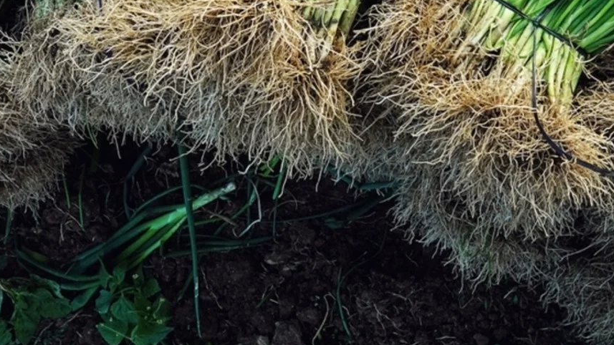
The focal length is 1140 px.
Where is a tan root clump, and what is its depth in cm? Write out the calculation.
Location: (210, 61)
Opposite edges: (61, 12), (351, 108)
Apparent size = √((351 - 61)² + (108 - 12)²) = 305 px
Physical size ≈ 17.0 cm
Distance from the camera = focal length × physical size / apparent size = 1140 × 17.0 / 305 = 63.5 cm
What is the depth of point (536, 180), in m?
0.64
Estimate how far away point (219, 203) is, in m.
0.84
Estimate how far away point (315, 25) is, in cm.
65.0
